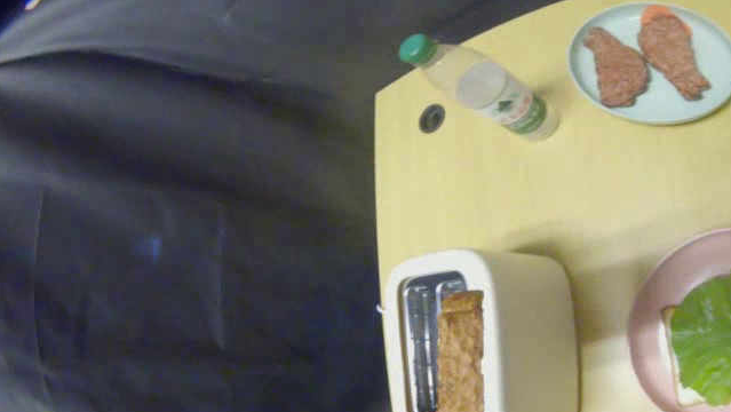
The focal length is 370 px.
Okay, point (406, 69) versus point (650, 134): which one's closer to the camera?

Point (650, 134).

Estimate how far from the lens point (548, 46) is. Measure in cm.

About 45.4 cm.

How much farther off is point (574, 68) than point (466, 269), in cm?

About 11.3 cm.

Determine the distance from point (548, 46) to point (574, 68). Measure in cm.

About 10.1 cm.

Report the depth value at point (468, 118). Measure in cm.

About 54.1 cm.

